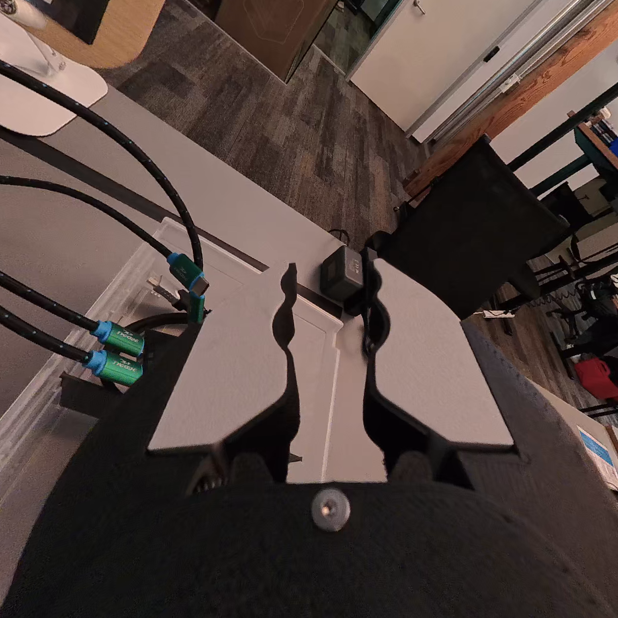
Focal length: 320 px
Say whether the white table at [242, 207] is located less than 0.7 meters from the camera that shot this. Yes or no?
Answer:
Yes
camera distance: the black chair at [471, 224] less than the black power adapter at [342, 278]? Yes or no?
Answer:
No
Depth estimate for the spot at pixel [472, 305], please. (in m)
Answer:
0.969 meters
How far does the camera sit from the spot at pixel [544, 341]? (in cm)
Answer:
337.9 centimeters
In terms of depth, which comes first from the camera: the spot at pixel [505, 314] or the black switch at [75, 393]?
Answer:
The black switch at [75, 393]
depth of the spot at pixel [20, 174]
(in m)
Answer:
0.341 meters
